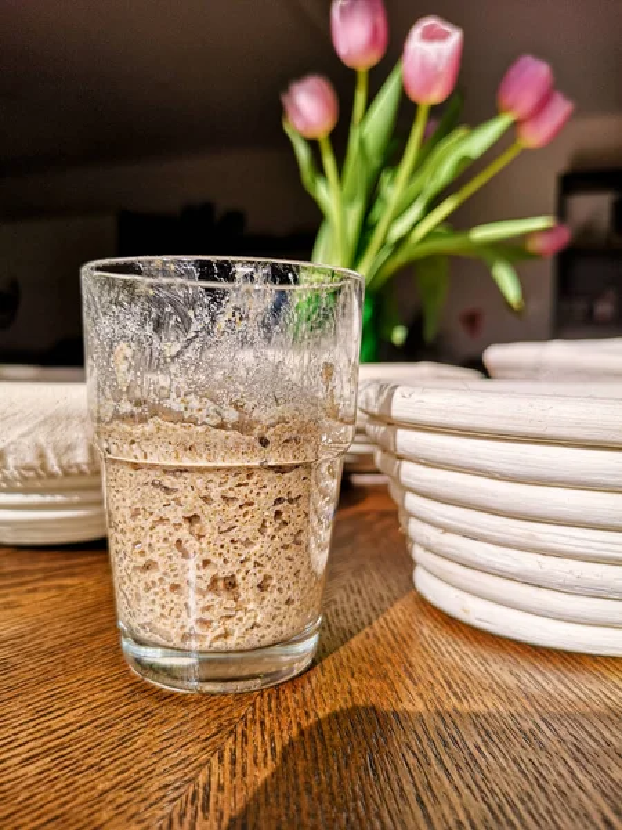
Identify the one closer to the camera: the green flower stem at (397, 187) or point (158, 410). point (158, 410)
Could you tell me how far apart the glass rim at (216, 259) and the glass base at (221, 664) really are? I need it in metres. 0.119
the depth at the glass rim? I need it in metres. 0.261
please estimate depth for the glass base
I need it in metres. 0.250
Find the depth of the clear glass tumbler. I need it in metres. 0.245
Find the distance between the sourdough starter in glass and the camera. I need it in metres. 0.246
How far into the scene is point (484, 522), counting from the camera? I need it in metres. 0.276
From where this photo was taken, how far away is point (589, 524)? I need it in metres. 0.261
